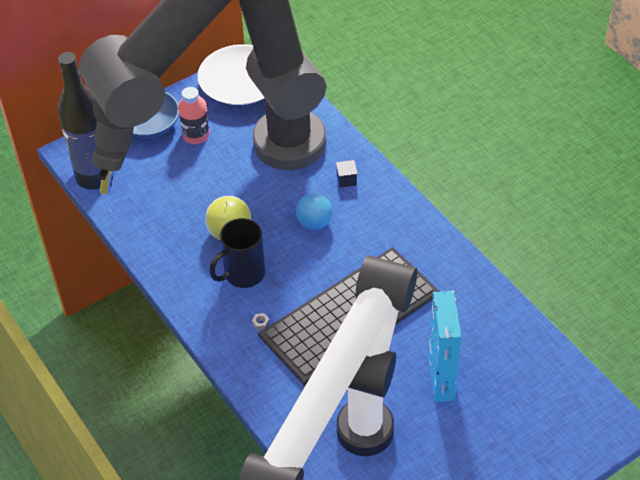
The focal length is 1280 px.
Operator: How far back from the lens is the box near x=444, y=346, in meters?
Robot: 1.99 meters
Operator: Could you tell me how far apart the box near x=444, y=346 and the bowl near x=229, y=76 really are, in meters?
Robot: 0.88 meters
Operator: Depth reading at the cube near x=346, y=174, in meters?
Robot: 2.39 meters
Operator: Q: distance between the mug near x=240, y=254 and the cube near x=346, y=174, in meters?
Robot: 0.31 meters
Operator: What's the camera's distance to the mug near x=240, y=254, in meters?
Robot: 2.20 meters
Operator: For the log: distance between point x=243, y=48 and point x=211, y=132, in meters?
Robot: 0.22 meters
Operator: Work out how far point x=235, y=29 is from point x=247, y=84. Answer in meters.
Robot: 0.24 meters
